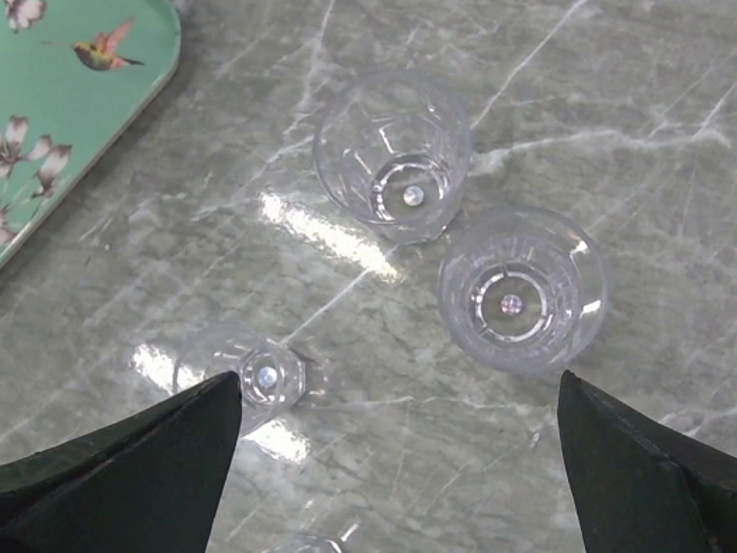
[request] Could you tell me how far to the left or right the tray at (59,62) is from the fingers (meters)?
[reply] 0.264 meters to the left
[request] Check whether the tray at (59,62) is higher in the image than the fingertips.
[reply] yes
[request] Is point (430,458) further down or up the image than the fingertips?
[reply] down
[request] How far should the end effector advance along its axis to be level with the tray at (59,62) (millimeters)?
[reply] ~327 millimeters
